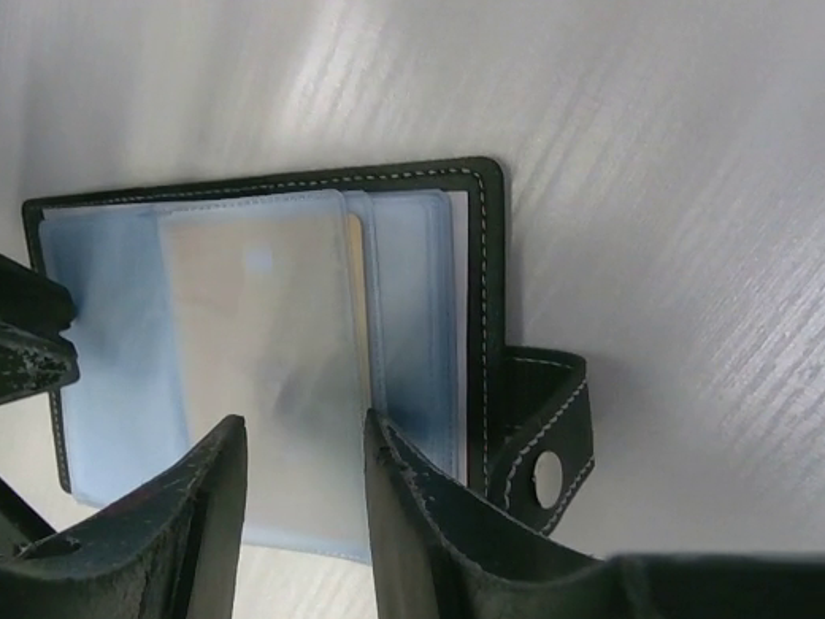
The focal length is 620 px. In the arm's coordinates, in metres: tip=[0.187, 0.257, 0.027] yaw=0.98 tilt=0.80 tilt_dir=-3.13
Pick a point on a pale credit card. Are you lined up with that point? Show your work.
Pale credit card: pixel (267, 338)
Where the gripper would land if it went straight down: (321, 418)
Offset right in the picture: about -0.015 m
Offset up in the picture: about 0.019 m
Picture right, in the arm's axes = (cos(yaw), sin(yaw)) = (cos(0.98), sin(0.98)) = (0.557, 0.830)
Picture up, in the arm's axes = (-sin(yaw), cos(yaw)) = (-0.830, 0.557)
Move = offset right * picture right + offset up * picture up = -0.015 * (0.557, 0.830) + 0.019 * (-0.830, 0.557) = (-0.024, -0.002) m
Goal = tip + move = (0.187, 0.257) + (-0.024, -0.002) = (0.163, 0.255) m
Distance to move = sqrt((-0.024)^2 + (-0.002)^2) = 0.024 m
Lined up (within 0.02 m)? 0.024 >= 0.02, so no
